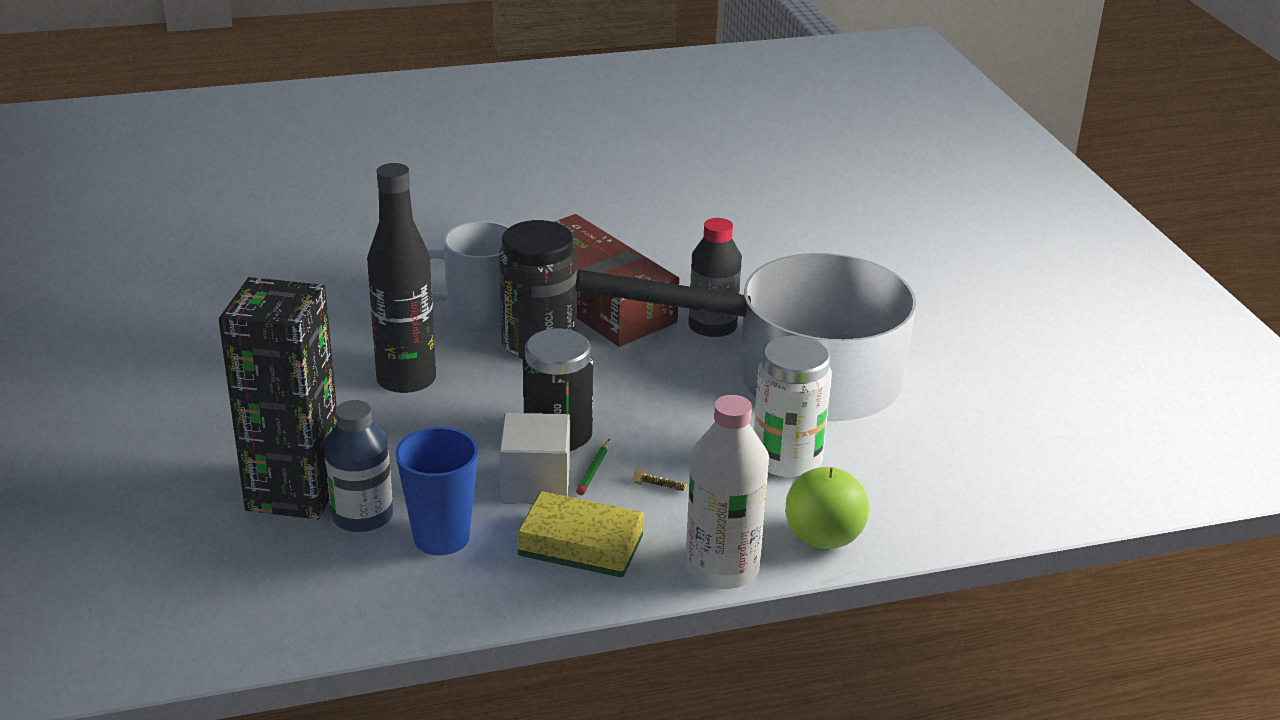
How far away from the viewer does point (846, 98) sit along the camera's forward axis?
2.239 m

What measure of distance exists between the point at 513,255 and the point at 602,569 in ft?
1.208

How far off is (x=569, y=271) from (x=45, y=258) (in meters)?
0.628

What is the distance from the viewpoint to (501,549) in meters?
1.413

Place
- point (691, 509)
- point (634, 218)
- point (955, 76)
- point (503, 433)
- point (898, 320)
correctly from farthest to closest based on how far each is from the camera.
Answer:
point (955, 76), point (634, 218), point (898, 320), point (503, 433), point (691, 509)

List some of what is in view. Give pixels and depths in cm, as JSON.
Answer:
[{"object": "box", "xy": [280, 393], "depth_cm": 137.0}, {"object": "pencil", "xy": [592, 469], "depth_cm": 150.0}]

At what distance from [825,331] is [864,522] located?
361mm

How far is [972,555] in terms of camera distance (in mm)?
1422

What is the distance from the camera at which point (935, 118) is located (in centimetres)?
219.1

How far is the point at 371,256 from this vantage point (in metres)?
1.545

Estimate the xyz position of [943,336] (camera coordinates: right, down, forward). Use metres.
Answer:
(0.323, -0.025, 1.725)

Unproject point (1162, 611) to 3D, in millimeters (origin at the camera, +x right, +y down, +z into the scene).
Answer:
(847, 408, 2628)

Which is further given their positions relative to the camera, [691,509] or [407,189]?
[407,189]

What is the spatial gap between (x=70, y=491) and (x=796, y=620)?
1390 mm

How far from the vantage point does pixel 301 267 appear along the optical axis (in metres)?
1.814

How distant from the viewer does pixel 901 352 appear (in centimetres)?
158.4

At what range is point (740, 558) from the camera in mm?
1361

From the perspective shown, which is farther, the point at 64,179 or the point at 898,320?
the point at 64,179
